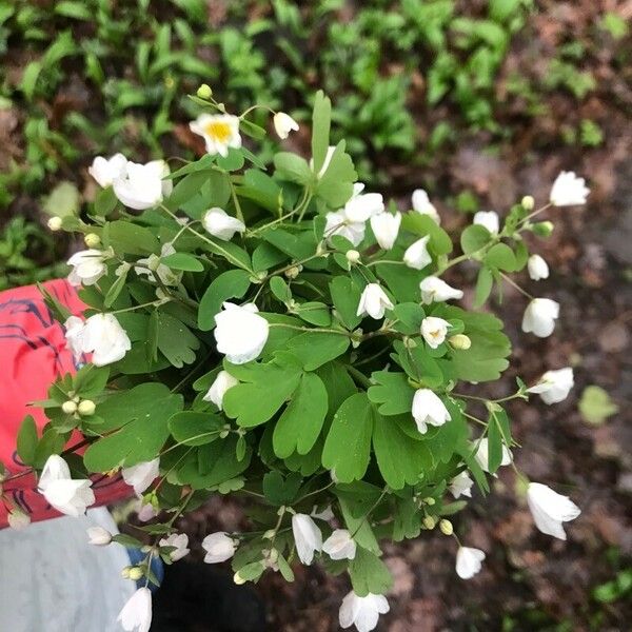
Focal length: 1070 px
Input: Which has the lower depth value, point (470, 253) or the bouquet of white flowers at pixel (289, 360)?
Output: The bouquet of white flowers at pixel (289, 360)
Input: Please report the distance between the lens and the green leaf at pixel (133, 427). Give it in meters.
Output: ~0.376m
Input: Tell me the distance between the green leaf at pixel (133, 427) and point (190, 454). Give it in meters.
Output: ~0.026m
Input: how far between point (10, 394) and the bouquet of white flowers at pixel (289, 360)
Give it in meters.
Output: ~0.154m
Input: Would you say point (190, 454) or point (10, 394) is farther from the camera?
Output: Point (10, 394)
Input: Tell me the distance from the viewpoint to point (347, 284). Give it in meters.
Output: ~0.385m
